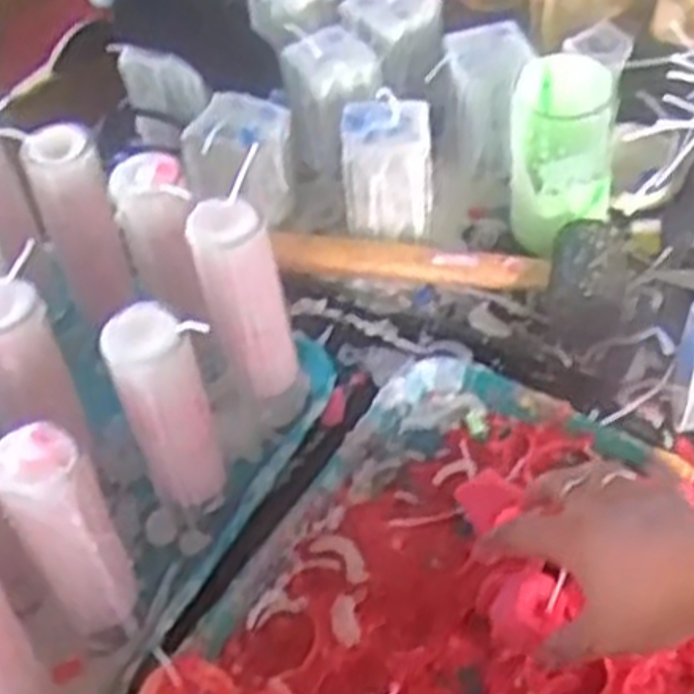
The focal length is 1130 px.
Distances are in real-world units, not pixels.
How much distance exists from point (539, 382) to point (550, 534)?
0.207 m

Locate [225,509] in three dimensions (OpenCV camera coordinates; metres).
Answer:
(-0.071, 0.095, 0.677)

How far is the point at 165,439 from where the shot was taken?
596 mm

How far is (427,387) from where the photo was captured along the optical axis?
0.714 meters

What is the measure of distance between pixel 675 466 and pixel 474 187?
0.300 metres

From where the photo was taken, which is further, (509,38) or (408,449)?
(509,38)

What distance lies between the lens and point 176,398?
22.76 inches

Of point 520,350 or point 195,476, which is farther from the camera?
point 520,350

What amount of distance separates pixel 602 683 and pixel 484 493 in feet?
0.393

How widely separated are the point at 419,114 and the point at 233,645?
0.361 metres

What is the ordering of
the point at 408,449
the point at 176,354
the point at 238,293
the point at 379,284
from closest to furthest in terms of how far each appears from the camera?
the point at 176,354 → the point at 238,293 → the point at 408,449 → the point at 379,284

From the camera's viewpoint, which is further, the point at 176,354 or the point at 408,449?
the point at 408,449

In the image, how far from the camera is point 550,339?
0.761m

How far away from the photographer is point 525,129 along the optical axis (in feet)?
2.346

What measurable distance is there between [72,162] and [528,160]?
0.290 meters

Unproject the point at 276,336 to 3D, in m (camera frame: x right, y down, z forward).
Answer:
(-0.041, -0.006, 0.661)

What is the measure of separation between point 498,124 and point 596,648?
0.421 meters

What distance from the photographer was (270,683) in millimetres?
601

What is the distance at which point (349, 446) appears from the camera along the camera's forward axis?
0.684m

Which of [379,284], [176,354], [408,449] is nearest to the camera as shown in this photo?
[176,354]

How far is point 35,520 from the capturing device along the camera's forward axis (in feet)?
1.700

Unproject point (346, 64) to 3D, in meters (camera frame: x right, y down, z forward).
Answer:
(-0.001, -0.199, 0.788)

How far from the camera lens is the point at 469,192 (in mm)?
876
